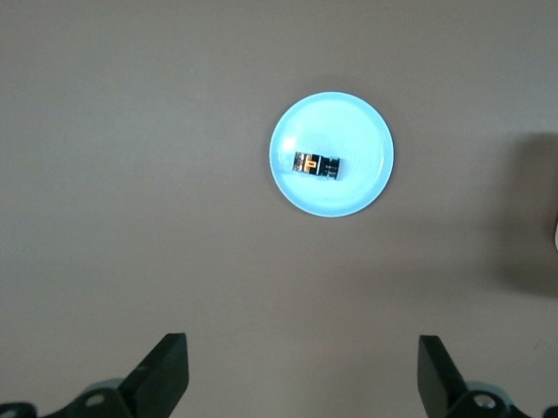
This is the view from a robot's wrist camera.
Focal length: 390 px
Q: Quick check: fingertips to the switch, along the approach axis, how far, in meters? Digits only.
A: 0.413
